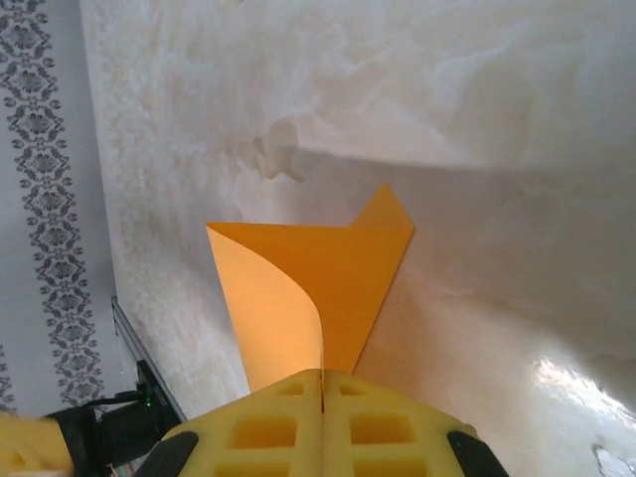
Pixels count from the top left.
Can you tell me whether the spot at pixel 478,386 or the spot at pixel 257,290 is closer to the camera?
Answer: spot at pixel 478,386
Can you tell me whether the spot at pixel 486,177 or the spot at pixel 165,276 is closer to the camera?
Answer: spot at pixel 486,177
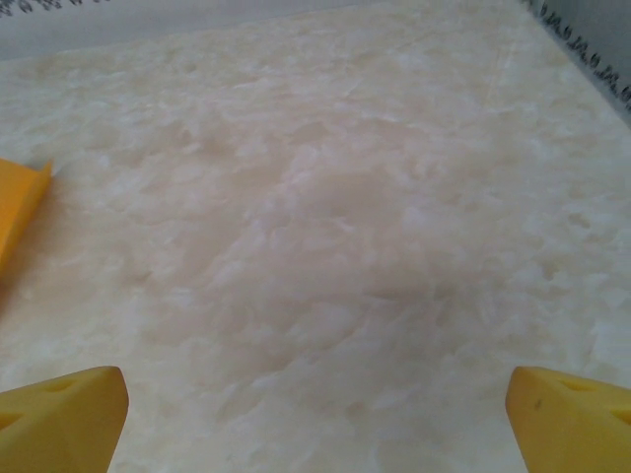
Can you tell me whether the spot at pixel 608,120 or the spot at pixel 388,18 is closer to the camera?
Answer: spot at pixel 608,120
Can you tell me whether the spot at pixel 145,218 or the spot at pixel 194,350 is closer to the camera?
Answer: spot at pixel 194,350
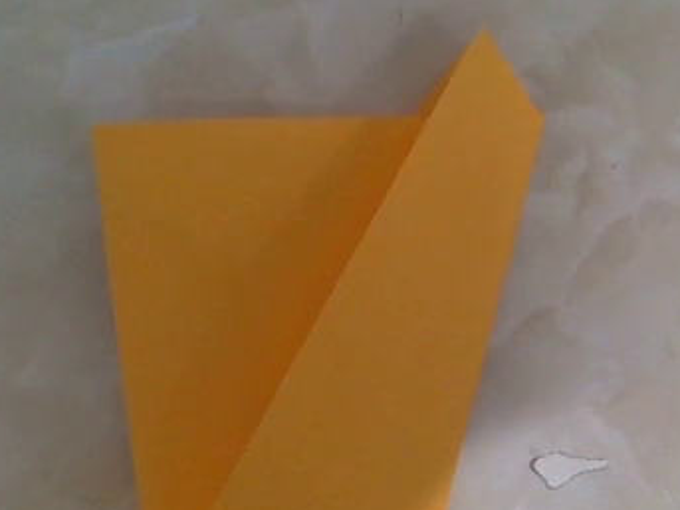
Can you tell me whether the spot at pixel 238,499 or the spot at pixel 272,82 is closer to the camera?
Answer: spot at pixel 238,499
